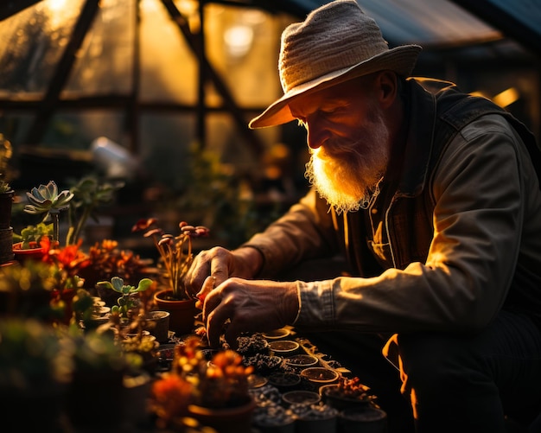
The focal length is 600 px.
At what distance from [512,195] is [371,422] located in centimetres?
89

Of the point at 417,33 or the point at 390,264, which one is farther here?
the point at 417,33

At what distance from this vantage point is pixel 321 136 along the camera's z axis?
2346 mm

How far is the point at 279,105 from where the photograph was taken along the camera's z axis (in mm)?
2375

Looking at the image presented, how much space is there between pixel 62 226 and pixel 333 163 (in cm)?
149

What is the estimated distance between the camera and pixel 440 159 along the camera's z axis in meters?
2.23

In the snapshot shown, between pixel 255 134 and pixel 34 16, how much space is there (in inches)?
188

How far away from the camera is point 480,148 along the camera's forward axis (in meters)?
2.07

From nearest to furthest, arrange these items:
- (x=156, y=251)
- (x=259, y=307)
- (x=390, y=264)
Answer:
(x=259, y=307), (x=390, y=264), (x=156, y=251)

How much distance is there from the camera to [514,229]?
6.42ft

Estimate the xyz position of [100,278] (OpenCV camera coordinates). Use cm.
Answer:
(-75, 27, 265)

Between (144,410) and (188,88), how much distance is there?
9326mm

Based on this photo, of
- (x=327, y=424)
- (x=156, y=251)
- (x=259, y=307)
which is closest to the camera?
(x=327, y=424)

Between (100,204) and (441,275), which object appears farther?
(100,204)

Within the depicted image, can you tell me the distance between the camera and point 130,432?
1265mm

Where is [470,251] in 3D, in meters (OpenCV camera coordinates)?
(0.63, 0.11, 1.89)

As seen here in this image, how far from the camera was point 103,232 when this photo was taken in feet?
12.8

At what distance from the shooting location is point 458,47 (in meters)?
6.88

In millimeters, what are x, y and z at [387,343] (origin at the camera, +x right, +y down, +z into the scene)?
(435, 472, 2234)

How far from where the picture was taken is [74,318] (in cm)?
189

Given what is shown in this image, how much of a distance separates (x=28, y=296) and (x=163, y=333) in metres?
0.92

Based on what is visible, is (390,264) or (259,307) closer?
(259,307)

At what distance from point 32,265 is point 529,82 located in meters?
9.07
